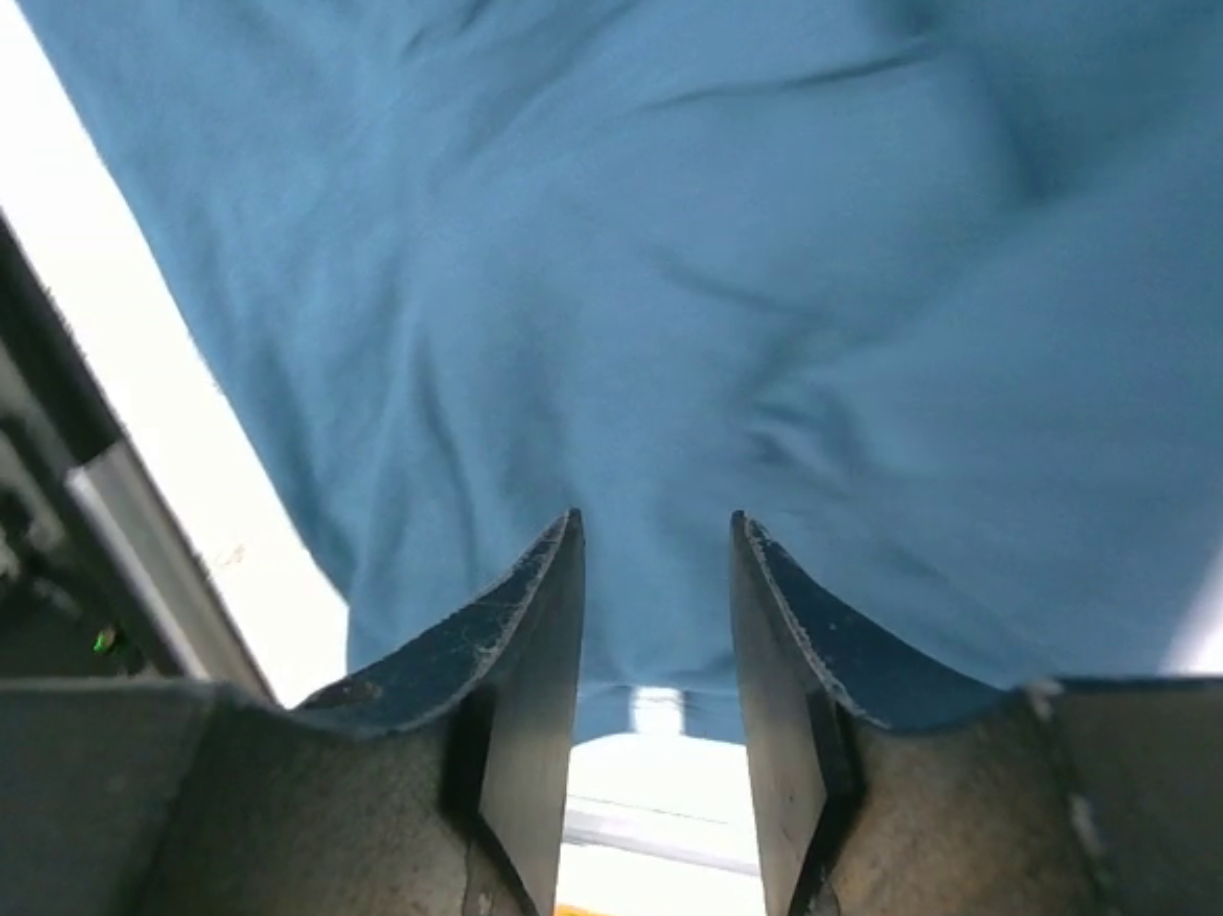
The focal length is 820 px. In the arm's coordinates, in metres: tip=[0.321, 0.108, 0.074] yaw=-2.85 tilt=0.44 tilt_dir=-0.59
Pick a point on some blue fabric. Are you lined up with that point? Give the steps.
Blue fabric: at (912, 245)
Spot straight below the gripper: (726, 396)
Offset right in the image ≈ 0.039 m
Offset up in the image ≈ 0.042 m
Image right, in the arm's axes = (cos(yaw), sin(yaw)) = (cos(-2.85), sin(-2.85)) = (-0.958, -0.287)
Image up, in the arm's axes = (-sin(yaw), cos(yaw)) = (0.287, -0.958)
Move = offset right * image right + offset up * image up = 0.039 * (-0.958, -0.287) + 0.042 * (0.287, -0.958) = (-0.025, -0.051) m
Goal = tip + move = (0.321, 0.108) + (-0.025, -0.051) = (0.296, 0.057) m
Length of the move = sqrt((-0.025)^2 + (-0.051)^2) = 0.057 m
Lined up (within 0.02 m)? 0.057 >= 0.02, so no
